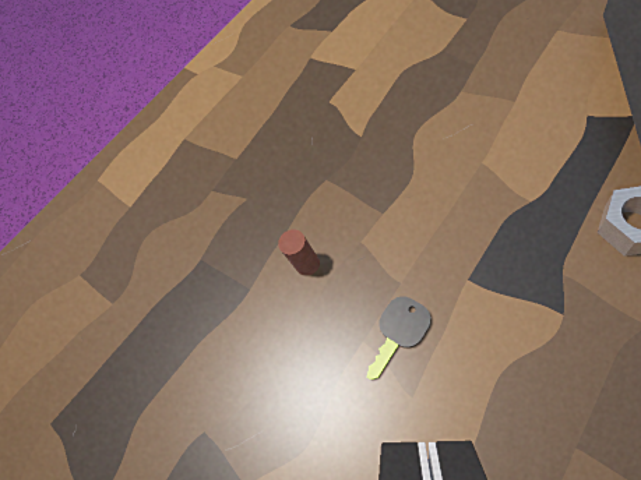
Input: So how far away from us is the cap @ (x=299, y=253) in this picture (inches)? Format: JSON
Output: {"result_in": 9.8}
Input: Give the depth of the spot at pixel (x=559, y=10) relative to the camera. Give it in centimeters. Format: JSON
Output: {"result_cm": 31.8}
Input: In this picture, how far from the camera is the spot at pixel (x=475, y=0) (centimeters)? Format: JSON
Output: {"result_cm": 34.4}
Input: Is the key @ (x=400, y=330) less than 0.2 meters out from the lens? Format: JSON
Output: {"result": false}
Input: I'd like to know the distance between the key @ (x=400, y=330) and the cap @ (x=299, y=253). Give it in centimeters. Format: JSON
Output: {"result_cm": 6.9}
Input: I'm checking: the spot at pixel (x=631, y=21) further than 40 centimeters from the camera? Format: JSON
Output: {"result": false}
